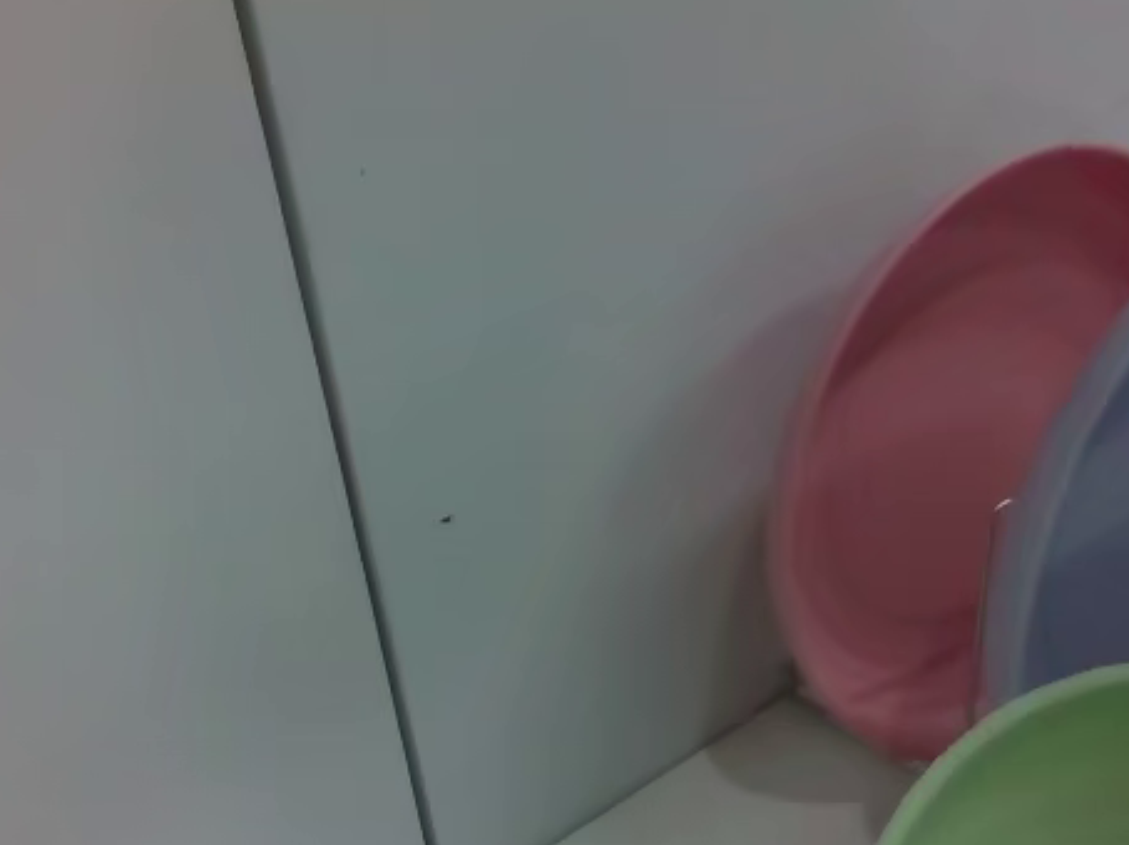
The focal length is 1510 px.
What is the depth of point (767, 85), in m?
0.443
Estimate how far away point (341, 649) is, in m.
0.428
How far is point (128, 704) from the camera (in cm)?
39.2
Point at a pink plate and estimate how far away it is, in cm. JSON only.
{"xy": [961, 446], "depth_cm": 51.0}
